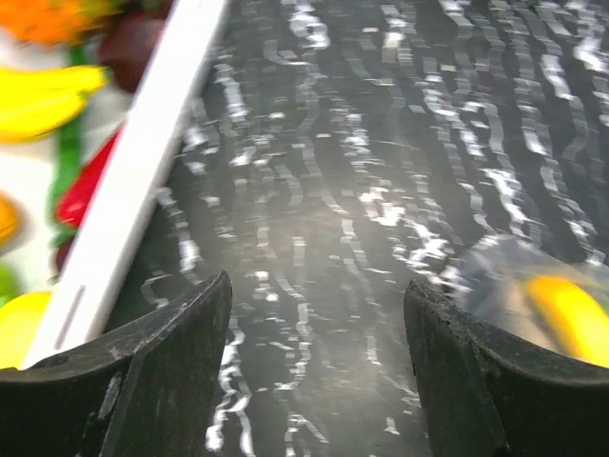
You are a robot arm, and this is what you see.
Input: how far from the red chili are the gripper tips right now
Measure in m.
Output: Approx. 0.264 m.
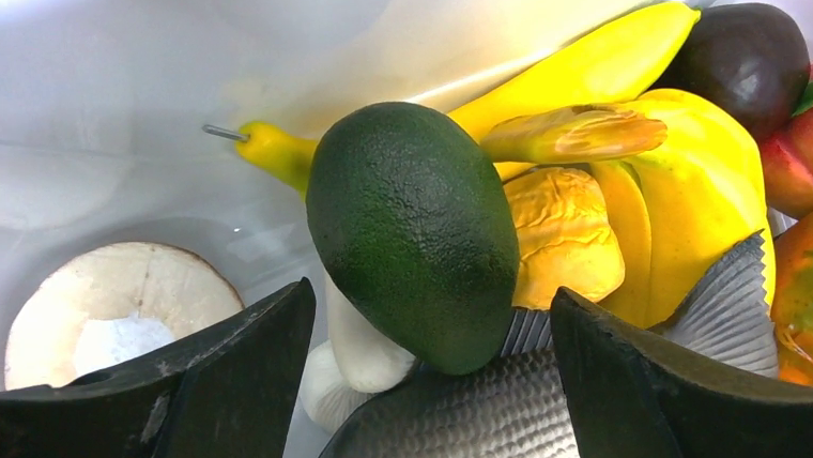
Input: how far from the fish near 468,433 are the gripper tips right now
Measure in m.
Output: Approx. 0.053 m.
